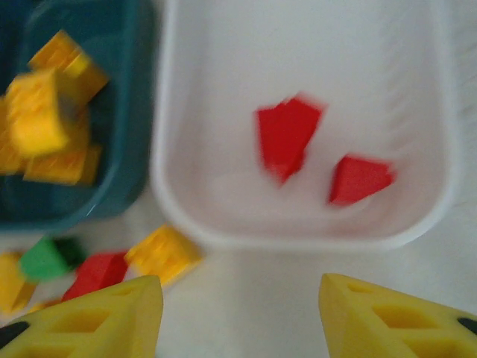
In a straight line, is the white container located at (371, 57) within 40 cm of where the gripper's fingertips are?
Answer:
Yes
Which direction, right or left, gets the white container located at (371, 57) over to the yellow brick located at (62, 54)?
Answer:
left
To end up at the red lego located at (360, 177), should the yellow brick located at (62, 54) be nudged left or right?
Answer:
right
If someone slid the yellow brick located at (62, 54) over to the red lego located at (360, 177), would it travel up or down in the frame?
Answer:
down
Will moving the gripper forward by 20 cm overshoot the green block located at (54, 256) at the fingertips?
Answer:
Yes
To line up with the green block located at (54, 256), should the gripper slide right or left?
Answer:
left
To land on the red lego located at (360, 177), should the green block located at (54, 256) move up or down on screen?
Answer:
up
